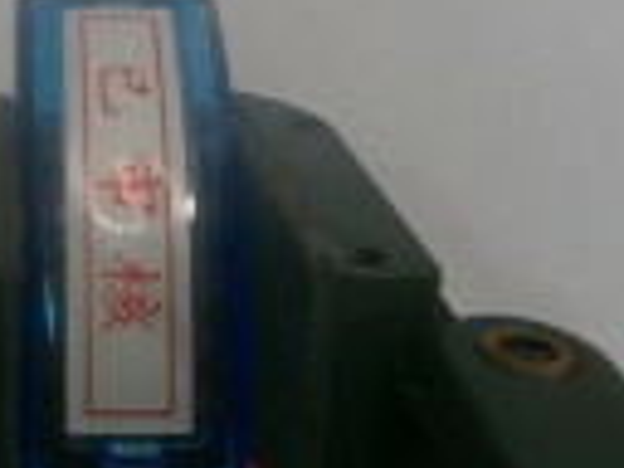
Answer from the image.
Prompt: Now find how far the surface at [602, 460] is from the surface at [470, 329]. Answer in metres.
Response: About 0.014 m.

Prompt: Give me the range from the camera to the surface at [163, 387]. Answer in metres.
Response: About 0.092 m.

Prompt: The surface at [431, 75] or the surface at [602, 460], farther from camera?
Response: The surface at [431, 75].

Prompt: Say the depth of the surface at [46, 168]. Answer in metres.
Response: About 0.091 m.

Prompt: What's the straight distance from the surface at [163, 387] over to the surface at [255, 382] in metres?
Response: About 0.008 m.

